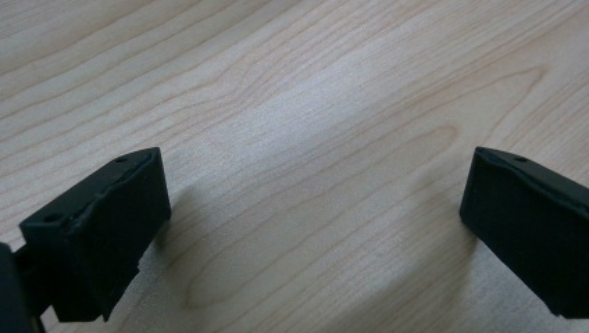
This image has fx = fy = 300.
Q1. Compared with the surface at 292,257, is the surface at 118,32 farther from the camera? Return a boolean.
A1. True

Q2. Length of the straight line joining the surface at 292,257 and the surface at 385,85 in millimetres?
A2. Approx. 73 mm

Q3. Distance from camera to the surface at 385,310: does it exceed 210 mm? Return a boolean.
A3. False

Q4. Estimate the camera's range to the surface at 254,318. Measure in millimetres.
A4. Approx. 85 mm

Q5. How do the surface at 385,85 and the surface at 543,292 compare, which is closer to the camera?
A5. The surface at 543,292

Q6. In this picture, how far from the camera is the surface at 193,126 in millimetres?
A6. Approx. 109 mm

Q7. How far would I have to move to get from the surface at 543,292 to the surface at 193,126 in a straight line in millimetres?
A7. Approx. 109 mm

